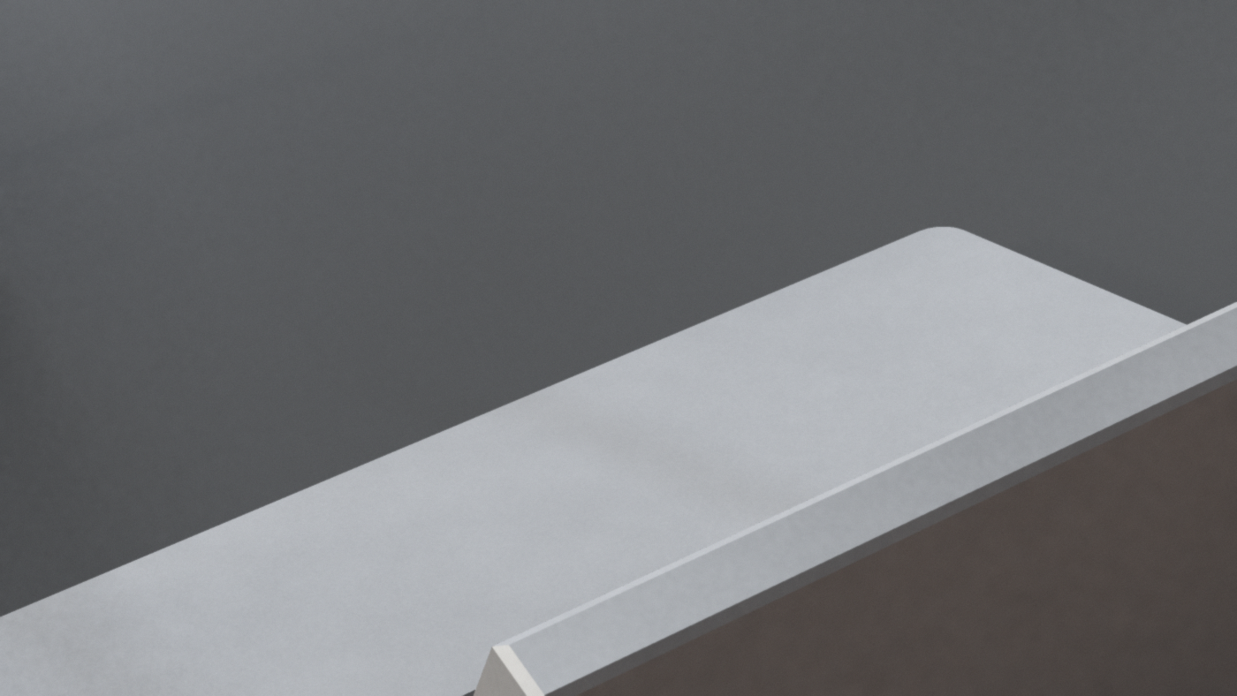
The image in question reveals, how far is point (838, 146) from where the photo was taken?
2.885ft

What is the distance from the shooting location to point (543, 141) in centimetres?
90.0

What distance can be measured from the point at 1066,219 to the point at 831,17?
157mm

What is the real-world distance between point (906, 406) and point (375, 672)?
0.142 metres

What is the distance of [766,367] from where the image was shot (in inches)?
29.29

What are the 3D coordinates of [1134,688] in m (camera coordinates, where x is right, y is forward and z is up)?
(0.065, 0.426, -0.043)

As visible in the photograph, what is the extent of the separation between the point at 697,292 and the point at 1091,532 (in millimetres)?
447

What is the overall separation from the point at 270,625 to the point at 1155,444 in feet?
1.108

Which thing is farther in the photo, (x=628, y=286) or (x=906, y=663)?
(x=628, y=286)

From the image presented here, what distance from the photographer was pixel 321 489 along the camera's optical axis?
0.713 m

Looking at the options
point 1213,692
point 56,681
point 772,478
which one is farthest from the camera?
point 772,478

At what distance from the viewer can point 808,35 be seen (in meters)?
0.951

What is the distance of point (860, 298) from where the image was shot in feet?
2.529

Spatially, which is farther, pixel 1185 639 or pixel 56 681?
pixel 56 681

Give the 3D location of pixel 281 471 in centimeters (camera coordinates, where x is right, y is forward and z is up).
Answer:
(-7.5, 74.7, -2.7)

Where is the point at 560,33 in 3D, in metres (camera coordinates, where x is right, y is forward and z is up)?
(-0.017, 0.971, 0.091)

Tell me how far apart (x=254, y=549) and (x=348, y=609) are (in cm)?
3.4

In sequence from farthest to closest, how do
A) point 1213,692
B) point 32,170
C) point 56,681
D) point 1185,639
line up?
point 32,170 > point 56,681 > point 1213,692 > point 1185,639

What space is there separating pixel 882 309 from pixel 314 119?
0.739 feet

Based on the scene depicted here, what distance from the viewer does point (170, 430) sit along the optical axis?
30.31 inches

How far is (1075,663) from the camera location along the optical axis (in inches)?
15.78

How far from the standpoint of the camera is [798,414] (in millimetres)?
723

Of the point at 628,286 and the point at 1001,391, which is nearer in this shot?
the point at 1001,391
